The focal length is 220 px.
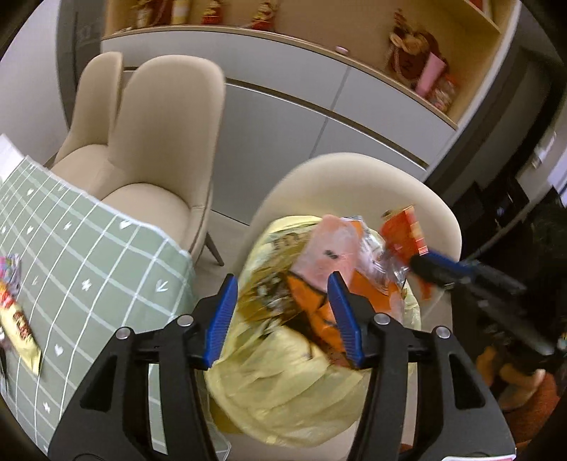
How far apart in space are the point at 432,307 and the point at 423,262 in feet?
1.045

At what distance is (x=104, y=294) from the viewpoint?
7.03 inches

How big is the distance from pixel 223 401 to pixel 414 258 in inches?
7.85

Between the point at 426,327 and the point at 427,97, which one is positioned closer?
the point at 427,97

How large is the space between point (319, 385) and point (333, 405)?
0.097 ft

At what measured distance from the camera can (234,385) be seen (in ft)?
0.485

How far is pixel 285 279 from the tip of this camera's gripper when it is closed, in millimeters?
48

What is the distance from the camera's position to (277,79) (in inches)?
23.96

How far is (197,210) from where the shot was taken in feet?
1.911

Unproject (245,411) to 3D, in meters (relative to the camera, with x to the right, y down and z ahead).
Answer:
(-0.031, 0.158, 0.133)

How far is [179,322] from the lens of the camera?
0.072 metres

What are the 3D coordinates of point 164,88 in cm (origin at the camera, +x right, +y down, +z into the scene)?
(-32.1, -37.8, 44.5)

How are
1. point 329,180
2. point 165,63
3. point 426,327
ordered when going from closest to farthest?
point 329,180
point 165,63
point 426,327

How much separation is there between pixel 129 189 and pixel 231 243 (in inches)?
25.12

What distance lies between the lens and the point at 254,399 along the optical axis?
0.438 ft

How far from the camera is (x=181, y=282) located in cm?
23.0

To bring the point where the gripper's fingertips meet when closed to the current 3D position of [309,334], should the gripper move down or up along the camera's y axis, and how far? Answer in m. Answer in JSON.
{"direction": "down", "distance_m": 0.053}

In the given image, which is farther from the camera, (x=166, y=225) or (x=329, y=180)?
(x=166, y=225)

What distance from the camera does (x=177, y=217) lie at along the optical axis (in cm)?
64.9

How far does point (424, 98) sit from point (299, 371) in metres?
0.905

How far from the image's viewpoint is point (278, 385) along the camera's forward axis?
13.2 centimetres

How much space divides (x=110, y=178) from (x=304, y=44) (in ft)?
2.613

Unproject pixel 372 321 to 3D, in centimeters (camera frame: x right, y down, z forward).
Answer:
(3.5, 3.7, 7.3)

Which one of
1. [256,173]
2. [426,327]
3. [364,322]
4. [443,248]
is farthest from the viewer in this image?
[426,327]

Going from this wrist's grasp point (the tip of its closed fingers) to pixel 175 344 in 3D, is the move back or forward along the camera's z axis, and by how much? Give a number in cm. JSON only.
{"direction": "back", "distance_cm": 7.1}

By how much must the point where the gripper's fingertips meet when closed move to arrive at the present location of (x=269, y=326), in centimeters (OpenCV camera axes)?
(-0.9, 4.2, 2.5)

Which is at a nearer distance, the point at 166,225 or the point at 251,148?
the point at 166,225
